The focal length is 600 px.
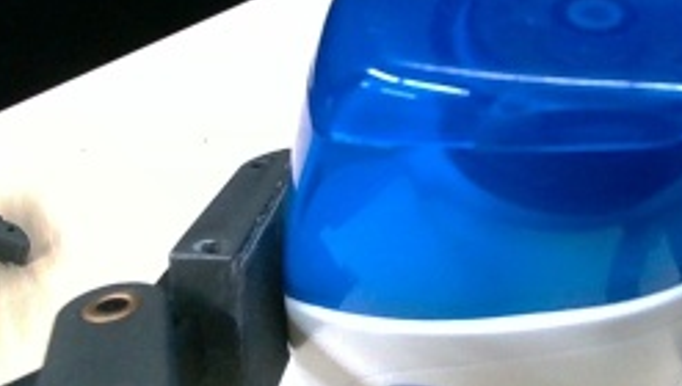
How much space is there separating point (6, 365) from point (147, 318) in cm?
25.4

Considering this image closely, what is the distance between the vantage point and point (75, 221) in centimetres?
32.9

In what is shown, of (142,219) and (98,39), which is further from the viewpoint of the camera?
(98,39)

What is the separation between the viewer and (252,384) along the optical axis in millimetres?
78

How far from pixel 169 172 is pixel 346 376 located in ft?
0.906

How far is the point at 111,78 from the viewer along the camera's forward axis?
0.407m

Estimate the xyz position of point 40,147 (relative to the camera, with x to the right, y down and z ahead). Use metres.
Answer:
(-0.176, -0.028, 0.376)

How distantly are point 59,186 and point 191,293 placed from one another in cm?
30.8

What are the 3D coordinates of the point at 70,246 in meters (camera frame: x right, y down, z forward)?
(-0.133, 0.026, 0.319)

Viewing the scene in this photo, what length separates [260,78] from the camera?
0.372 meters

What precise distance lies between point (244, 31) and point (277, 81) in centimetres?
6.5

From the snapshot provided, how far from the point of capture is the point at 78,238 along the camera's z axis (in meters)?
0.321

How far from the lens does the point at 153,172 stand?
341 millimetres

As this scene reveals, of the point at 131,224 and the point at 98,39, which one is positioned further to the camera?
the point at 98,39

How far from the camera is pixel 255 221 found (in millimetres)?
79

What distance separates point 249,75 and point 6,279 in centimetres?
16.7

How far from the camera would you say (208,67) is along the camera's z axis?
1.284 ft

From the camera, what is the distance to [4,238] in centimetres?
29.5

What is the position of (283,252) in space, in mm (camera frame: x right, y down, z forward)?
(-7, 8, 81)

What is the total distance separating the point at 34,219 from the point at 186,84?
4.48 inches
